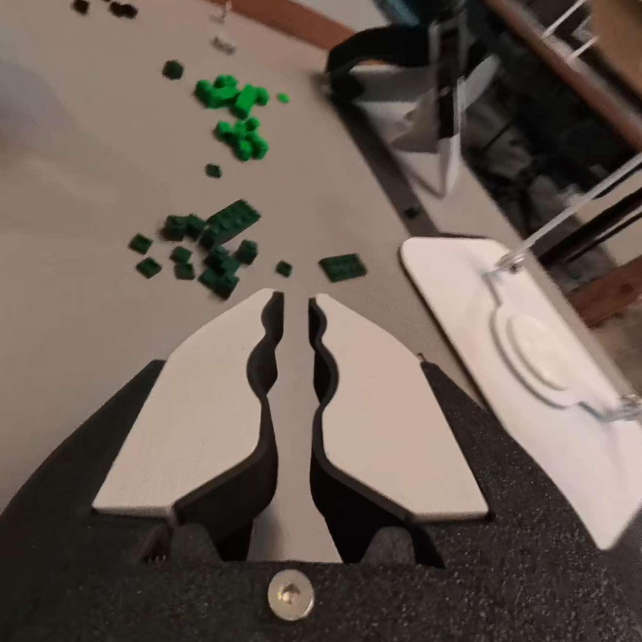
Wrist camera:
The straight-line distance between the flat dark green plate @ column 342, row 266 and the stand @ column 534, row 374 is 15.7 cm.
Straight-line distance, the spot at column 560, row 635 to the spot at column 537, row 252: 266.5 cm.
The distance from the camera to the stand @ column 534, row 374 is 28.2 cm.
Measured from the camera, the flat dark green plate @ column 342, row 266 is 24.5 cm away.
The spot at column 519, row 432 appears at a camera distance of 24.7 cm.
The spot at column 537, row 252 has a depth from the camera of 238.2 cm.
The spot at column 76, row 460 has a depth from the camera of 6.7 cm.
Between the spot at column 560, row 635 and the spot at column 154, row 124, the object deeper in the scene is the spot at column 154, row 124.
